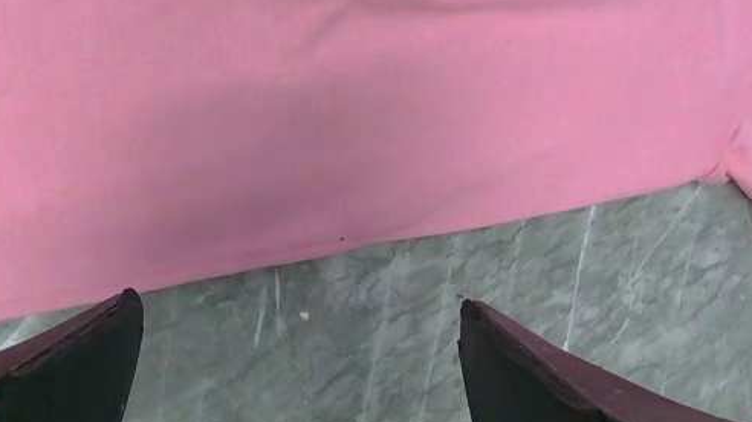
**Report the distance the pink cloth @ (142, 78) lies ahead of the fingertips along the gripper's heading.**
3.5 in

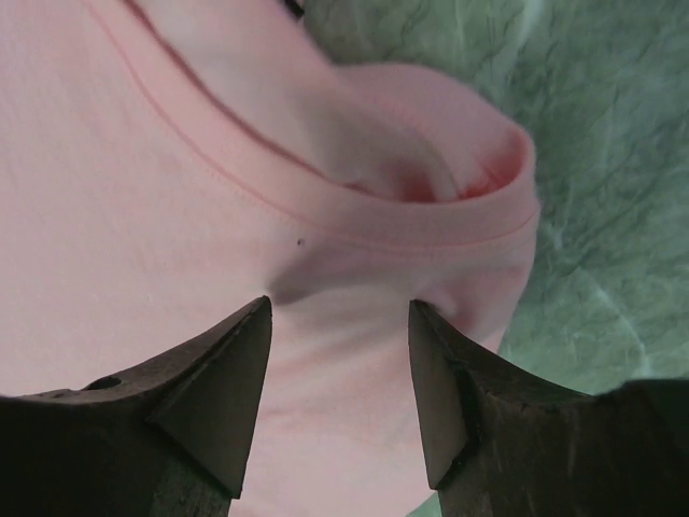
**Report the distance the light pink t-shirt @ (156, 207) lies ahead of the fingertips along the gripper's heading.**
0.8 in

